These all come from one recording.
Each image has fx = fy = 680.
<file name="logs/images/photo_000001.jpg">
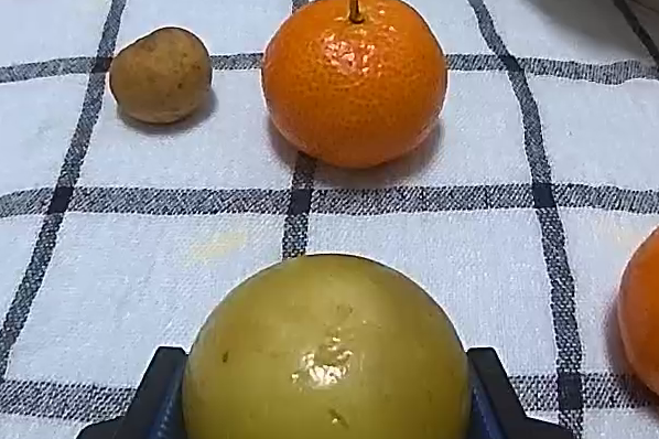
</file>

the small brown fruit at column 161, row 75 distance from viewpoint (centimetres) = 16.8
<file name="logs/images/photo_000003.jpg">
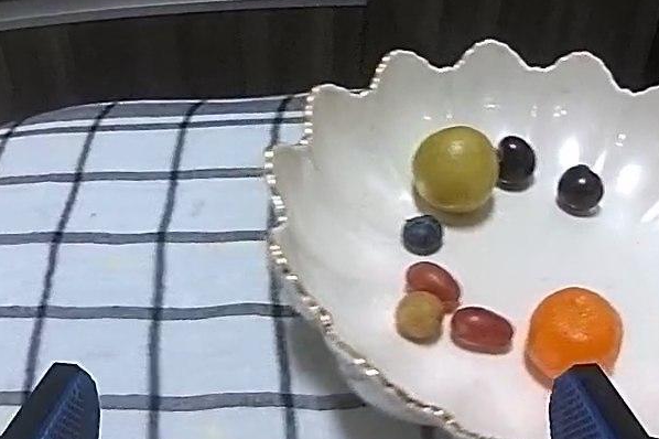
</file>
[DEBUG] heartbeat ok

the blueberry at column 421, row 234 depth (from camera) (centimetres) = 35.3
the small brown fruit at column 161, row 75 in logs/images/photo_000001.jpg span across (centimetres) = 2.8
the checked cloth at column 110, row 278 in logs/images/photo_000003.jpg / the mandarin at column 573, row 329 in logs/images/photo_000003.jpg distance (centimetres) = 23.2
